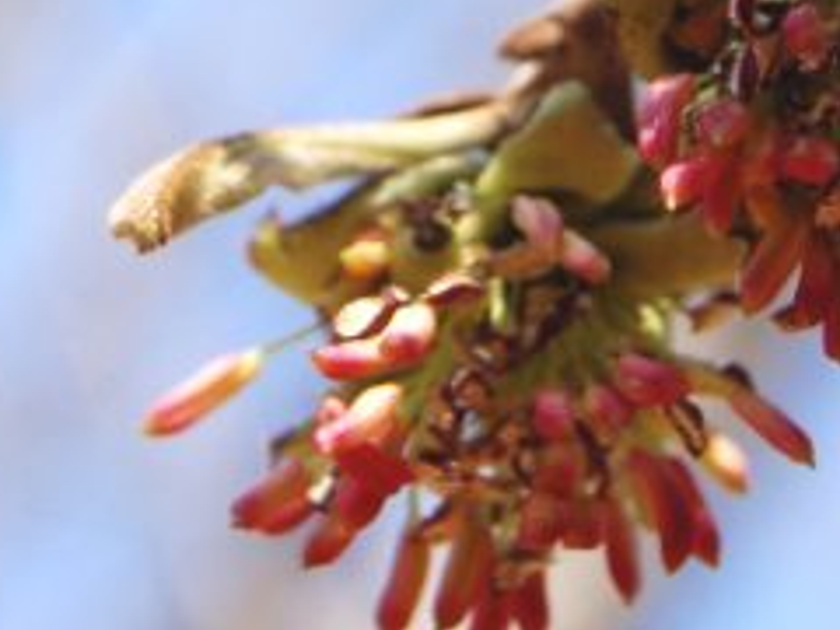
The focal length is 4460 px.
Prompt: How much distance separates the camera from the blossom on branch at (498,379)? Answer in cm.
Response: approx. 10.9 cm

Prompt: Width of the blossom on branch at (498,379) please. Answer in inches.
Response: approx. 0.5 in

